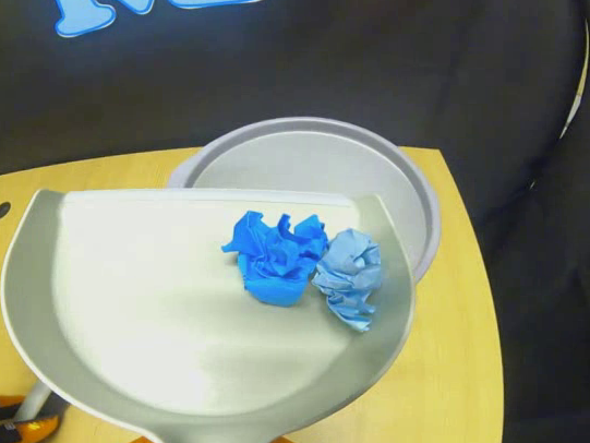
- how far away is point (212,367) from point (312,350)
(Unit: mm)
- Approximately 50 mm.
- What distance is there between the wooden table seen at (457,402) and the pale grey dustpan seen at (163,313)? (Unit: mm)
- Approximately 369 mm.
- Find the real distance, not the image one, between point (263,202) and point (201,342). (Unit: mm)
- Approximately 97 mm.
